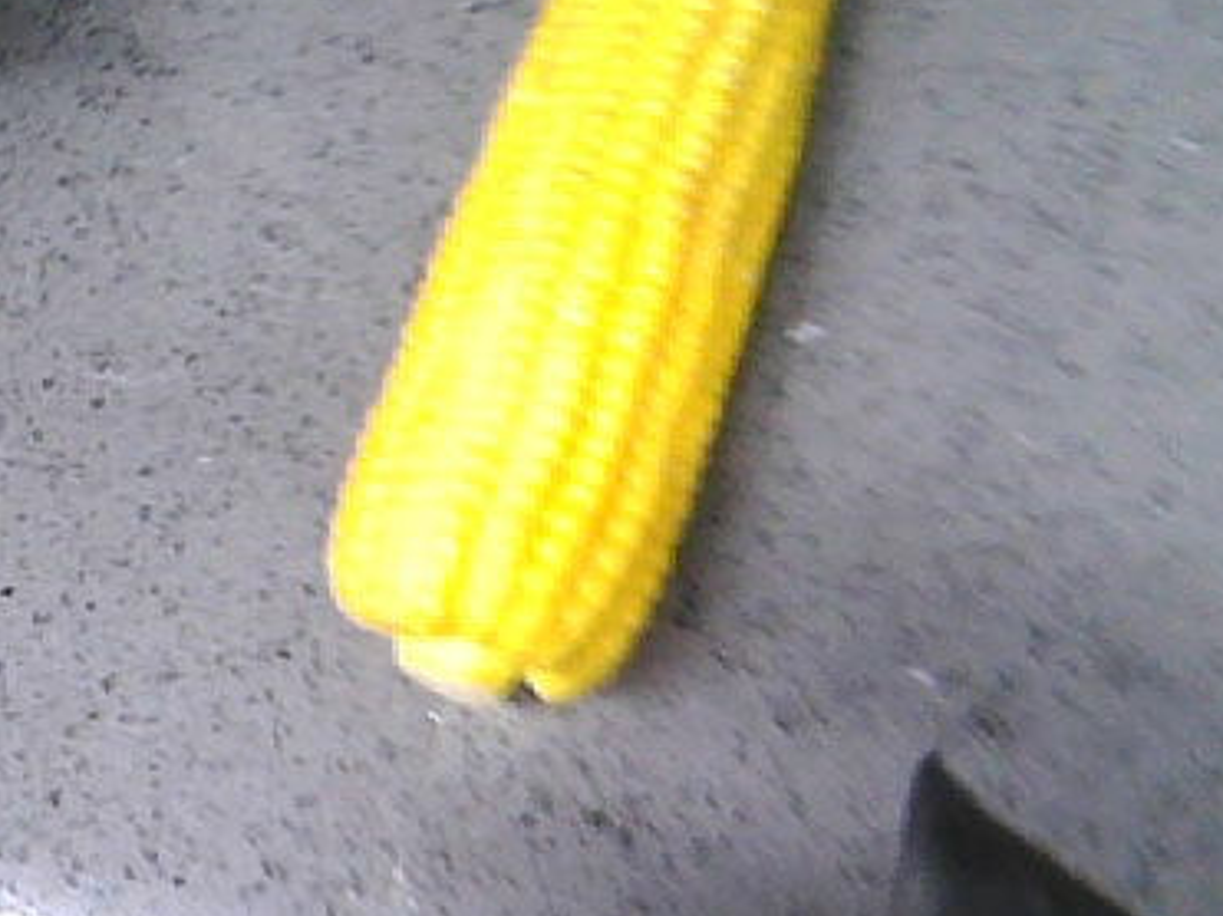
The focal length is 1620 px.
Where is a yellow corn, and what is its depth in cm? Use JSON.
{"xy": [512, 512], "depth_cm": 23.5}
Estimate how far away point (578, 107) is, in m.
0.251
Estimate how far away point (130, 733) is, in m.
0.281
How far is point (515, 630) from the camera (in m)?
0.236
